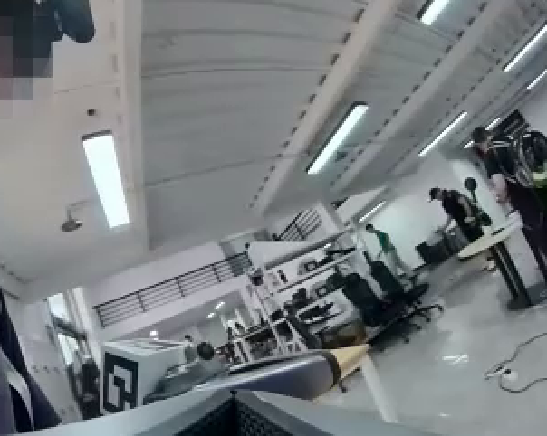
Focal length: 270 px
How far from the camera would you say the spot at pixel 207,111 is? I'd estimate 7.6 ft.
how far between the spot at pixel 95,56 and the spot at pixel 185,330 About 15.6 ft.
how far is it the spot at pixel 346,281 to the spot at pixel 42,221 It's about 13.3 ft.
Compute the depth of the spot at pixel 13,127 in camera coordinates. Depth: 4.5 ft.
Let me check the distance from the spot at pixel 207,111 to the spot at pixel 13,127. I'd say 5.0 ft.
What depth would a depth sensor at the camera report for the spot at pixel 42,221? 7.3 ft from the camera.
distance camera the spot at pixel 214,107 I'd say 7.6 ft.
